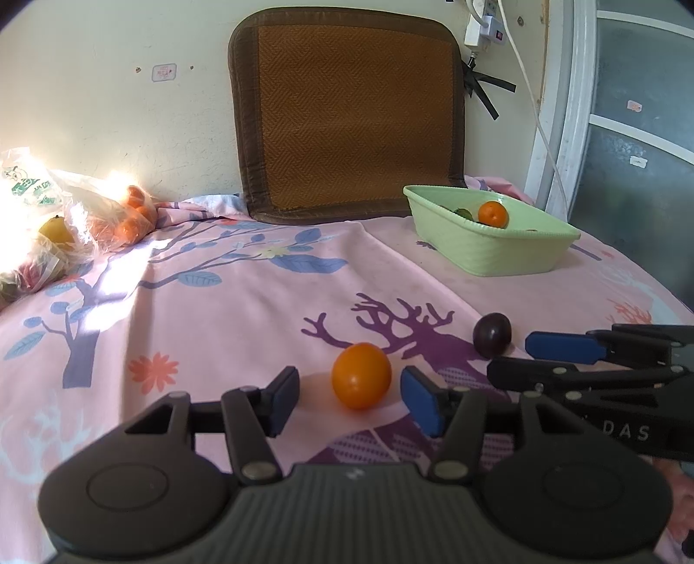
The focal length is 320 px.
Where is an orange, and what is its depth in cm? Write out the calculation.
Pixel: (361, 375)
Endpoints: (361, 342), (361, 410)
Size in pixels = 410 - 342 = 68 px
Real size ≈ 3.3 cm
Distance from the camera = focal length × real size / size in pixels = 320 × 3.3 / 68 = 15.5 cm
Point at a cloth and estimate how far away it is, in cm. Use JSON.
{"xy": [226, 312], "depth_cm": 21.1}
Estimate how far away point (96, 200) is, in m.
0.250
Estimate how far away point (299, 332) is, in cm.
20.1
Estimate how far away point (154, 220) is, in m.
0.354
